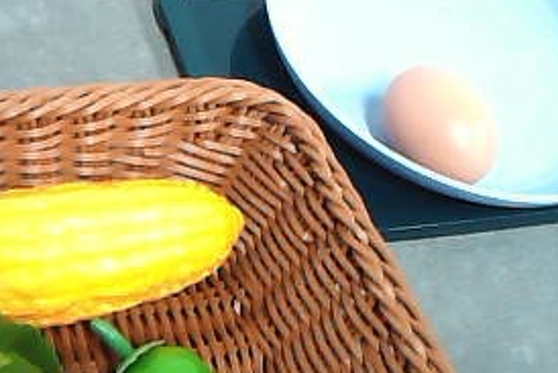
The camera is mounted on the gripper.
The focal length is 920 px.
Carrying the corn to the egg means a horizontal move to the right in the frame.
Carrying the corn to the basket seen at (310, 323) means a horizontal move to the right in the frame.
